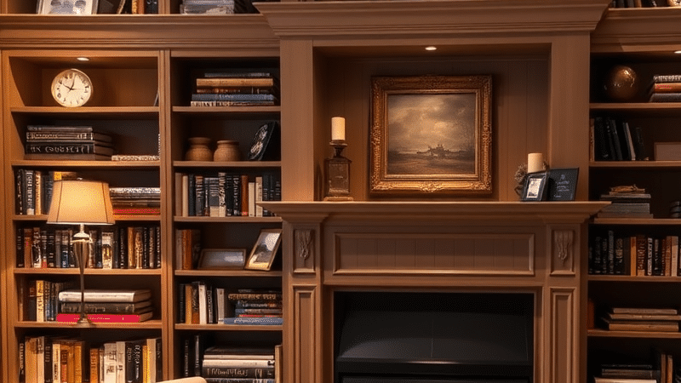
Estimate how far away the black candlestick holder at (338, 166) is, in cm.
366.8
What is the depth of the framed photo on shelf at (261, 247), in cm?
379.1
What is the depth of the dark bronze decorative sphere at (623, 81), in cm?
371.7
